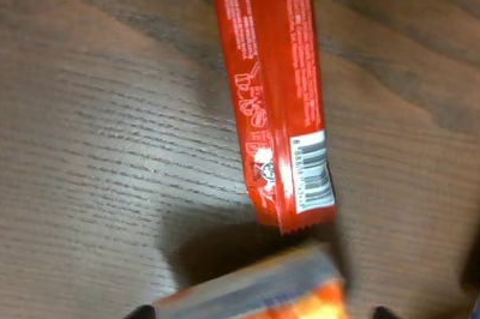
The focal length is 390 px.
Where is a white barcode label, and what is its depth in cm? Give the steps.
Location: (316, 197)
Edges: (293, 174), (328, 169)
Size in pixels = √((328 - 293)² + (174 - 169)²) = 35 px
Physical size ≈ 1.4 cm
Depth = focal length × physical size / size in pixels = 390 × 1.4 / 35 = 15.6 cm
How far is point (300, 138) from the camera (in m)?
0.134
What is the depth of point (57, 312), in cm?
17.7
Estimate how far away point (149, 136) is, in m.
0.142
